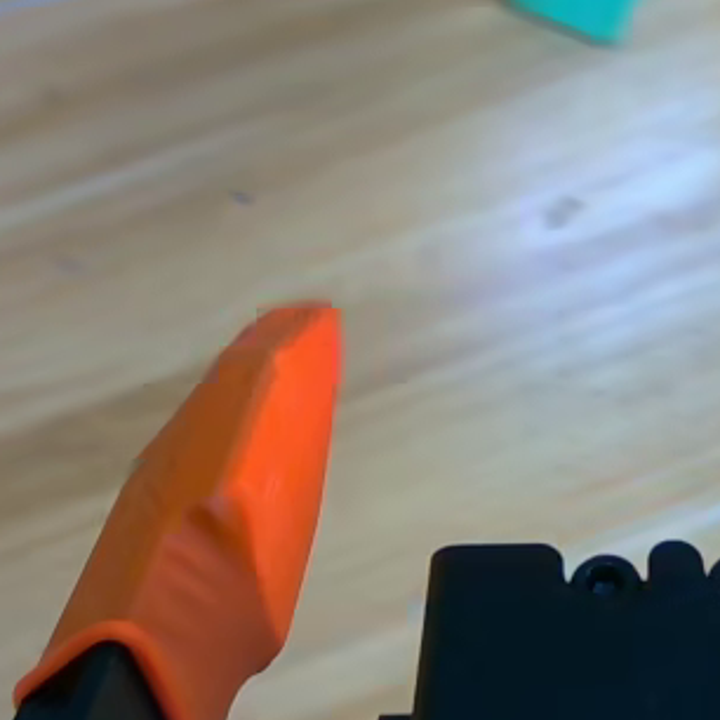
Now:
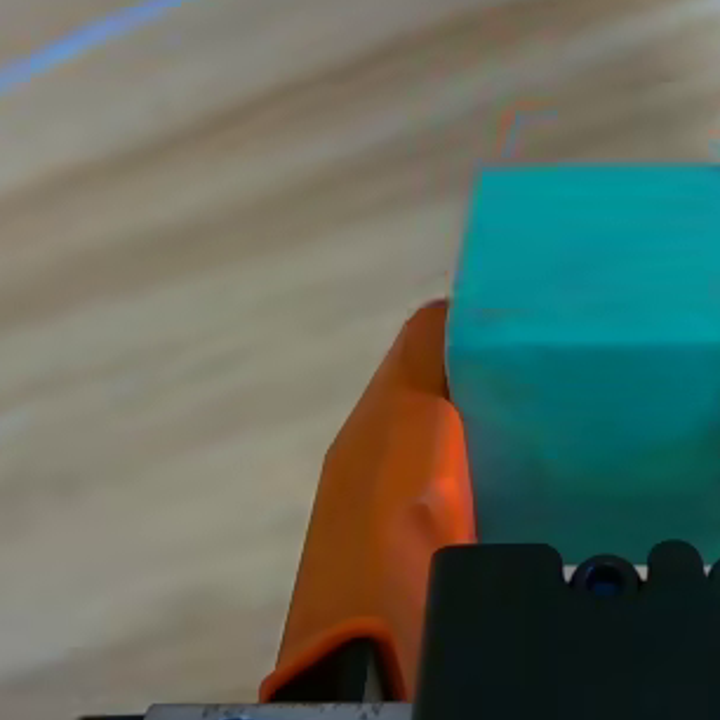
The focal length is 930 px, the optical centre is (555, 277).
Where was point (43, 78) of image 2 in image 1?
out of view
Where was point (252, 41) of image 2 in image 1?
out of view
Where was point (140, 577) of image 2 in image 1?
[274, 277]
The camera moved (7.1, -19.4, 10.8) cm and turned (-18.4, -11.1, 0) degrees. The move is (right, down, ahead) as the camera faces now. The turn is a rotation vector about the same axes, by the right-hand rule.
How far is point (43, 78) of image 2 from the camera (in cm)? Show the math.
Match in image 1: out of view, so can't triangulate
Estimated depth ≈ 16.9 cm
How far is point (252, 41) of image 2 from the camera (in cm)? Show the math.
Match in image 1: out of view, so can't triangulate
Estimated depth ≈ 16.3 cm
